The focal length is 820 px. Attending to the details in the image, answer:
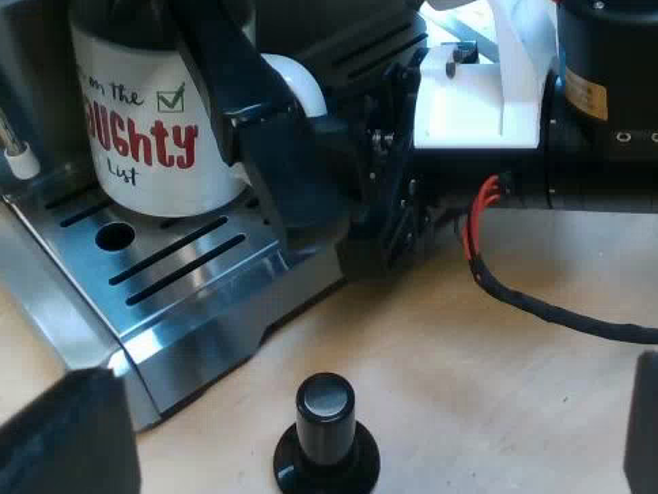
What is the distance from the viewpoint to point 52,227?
1.351 feet

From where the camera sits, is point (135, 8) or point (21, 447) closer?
point (21, 447)

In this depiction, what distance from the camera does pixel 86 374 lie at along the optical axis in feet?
0.377

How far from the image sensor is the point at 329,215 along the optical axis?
23.7 cm

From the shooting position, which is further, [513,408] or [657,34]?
[513,408]

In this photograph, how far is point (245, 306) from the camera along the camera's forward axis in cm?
39.4

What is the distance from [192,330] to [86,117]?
10.8 centimetres

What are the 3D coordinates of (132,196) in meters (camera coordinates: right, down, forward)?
(-0.092, -0.024, 0.392)

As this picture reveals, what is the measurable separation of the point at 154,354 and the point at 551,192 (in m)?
0.186

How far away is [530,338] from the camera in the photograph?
440mm

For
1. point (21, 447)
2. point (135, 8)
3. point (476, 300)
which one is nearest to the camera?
point (21, 447)

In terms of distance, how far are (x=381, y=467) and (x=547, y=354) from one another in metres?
0.110

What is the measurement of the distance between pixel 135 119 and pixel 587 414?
0.850 feet

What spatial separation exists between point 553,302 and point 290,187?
25.6cm

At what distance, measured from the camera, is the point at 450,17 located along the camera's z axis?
53.3 cm

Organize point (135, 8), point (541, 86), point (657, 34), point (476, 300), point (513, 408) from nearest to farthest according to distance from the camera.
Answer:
point (657, 34), point (541, 86), point (135, 8), point (513, 408), point (476, 300)

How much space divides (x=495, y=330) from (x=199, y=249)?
0.538 ft

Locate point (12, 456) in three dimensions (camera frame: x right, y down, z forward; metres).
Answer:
(-0.034, 0.023, 0.091)

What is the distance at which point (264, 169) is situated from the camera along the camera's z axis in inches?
9.75

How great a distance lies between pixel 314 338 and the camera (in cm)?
43.9

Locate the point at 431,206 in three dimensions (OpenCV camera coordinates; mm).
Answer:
(44, -18, 353)

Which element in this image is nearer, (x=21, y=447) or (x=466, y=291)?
(x=21, y=447)

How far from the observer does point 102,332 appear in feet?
1.231
